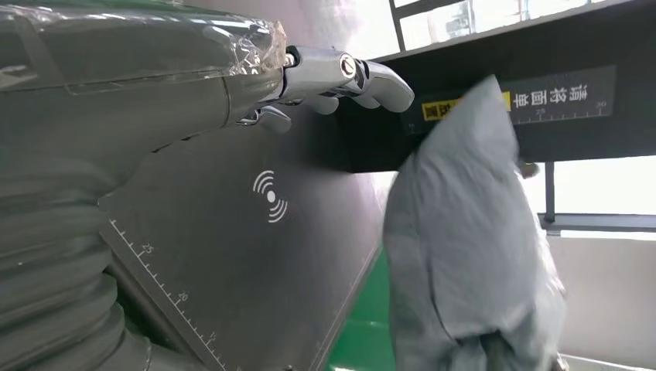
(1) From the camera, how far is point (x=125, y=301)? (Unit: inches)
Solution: 9.1 in.
